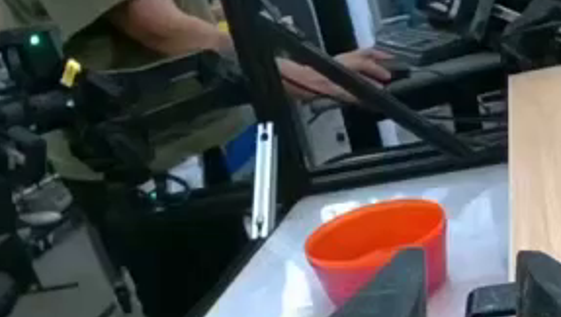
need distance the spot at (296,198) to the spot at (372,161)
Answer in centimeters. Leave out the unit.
12.3
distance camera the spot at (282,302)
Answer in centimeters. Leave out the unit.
61.3
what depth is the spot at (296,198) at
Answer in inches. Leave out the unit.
36.6
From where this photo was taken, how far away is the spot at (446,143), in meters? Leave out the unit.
0.825
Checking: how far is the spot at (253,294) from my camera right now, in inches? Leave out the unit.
25.9
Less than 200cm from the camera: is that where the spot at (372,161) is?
Yep
